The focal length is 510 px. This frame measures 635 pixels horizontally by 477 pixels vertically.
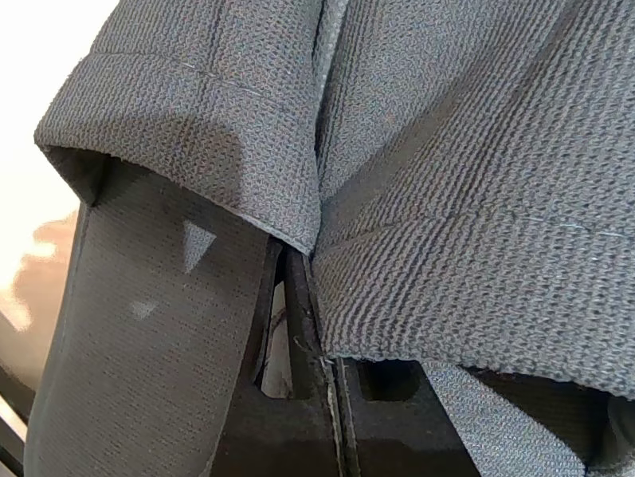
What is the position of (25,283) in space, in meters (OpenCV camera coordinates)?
(-0.308, 0.047, 0.512)

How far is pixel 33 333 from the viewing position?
516mm

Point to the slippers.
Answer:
[475,210]

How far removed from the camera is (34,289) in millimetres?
514

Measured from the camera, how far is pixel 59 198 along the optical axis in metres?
0.514

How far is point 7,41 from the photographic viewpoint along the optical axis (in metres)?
0.498

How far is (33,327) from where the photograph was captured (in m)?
0.516

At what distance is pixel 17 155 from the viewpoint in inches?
19.88

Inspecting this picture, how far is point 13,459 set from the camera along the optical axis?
1.000 ft

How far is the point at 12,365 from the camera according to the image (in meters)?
0.514
